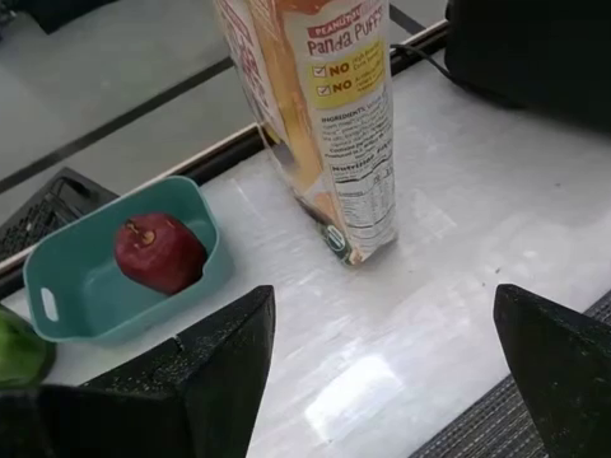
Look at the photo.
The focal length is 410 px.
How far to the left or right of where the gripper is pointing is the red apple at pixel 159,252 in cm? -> left 15.5
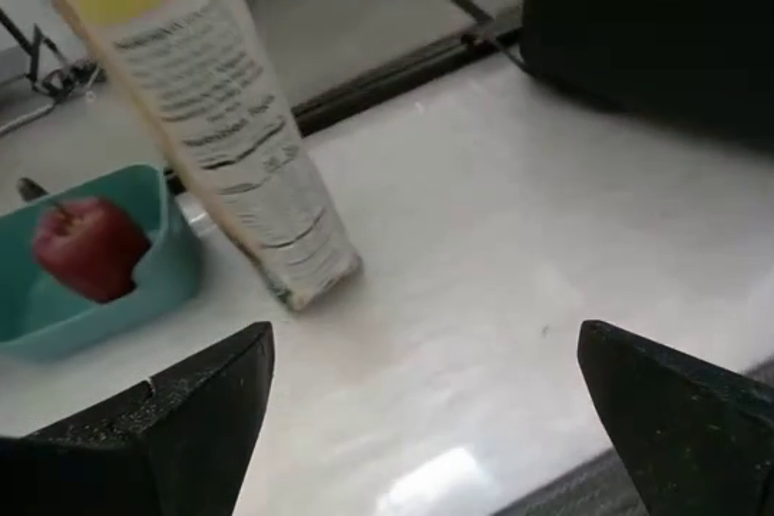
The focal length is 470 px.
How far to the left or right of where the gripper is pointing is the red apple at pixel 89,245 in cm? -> left 18.7
